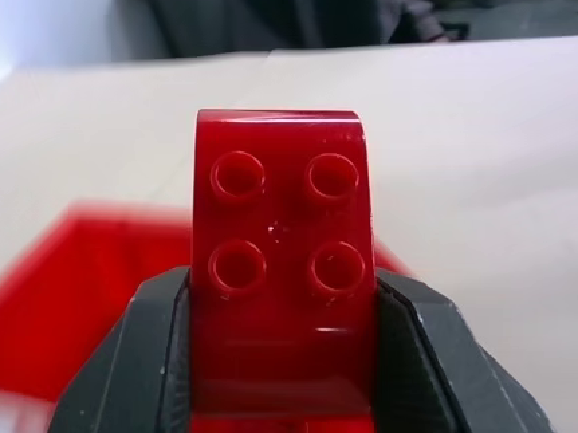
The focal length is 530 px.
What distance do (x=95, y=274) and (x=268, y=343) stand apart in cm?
17.6

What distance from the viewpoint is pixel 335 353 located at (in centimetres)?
8.6

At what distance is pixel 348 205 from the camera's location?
3.64 inches

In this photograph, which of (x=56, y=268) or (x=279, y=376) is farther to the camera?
(x=56, y=268)

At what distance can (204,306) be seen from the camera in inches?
3.39

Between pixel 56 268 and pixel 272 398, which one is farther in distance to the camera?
pixel 56 268

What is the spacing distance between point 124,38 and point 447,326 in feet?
3.049

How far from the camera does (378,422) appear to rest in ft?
0.273

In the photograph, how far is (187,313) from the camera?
84mm

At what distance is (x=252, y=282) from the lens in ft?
0.282

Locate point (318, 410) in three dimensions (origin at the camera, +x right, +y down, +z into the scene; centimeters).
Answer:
(0.5, 3.2, 8.7)

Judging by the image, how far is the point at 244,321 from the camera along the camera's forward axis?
8.6 cm

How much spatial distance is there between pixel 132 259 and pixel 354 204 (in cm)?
17.0

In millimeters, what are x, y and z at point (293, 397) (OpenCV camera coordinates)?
(1, 30, 86)

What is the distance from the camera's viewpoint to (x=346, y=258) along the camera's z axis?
3.49 inches

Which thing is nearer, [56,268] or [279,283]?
[279,283]

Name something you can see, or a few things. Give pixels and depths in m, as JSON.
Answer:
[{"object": "red studded block", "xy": [282, 264], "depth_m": 0.088}]
